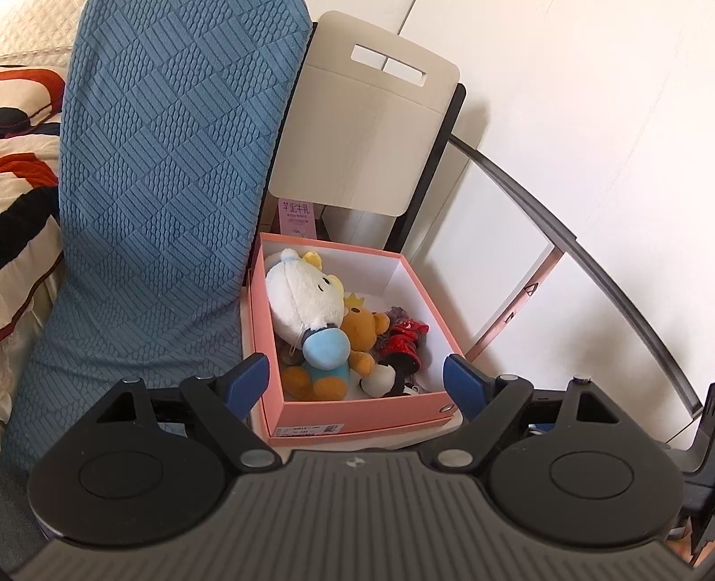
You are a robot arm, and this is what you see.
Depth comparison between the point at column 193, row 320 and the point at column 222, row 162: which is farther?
point at column 193, row 320
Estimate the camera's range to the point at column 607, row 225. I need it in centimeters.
41
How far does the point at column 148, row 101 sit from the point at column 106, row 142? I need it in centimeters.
9
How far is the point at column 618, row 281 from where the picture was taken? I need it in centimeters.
39
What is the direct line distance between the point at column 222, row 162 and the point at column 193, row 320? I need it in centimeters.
27
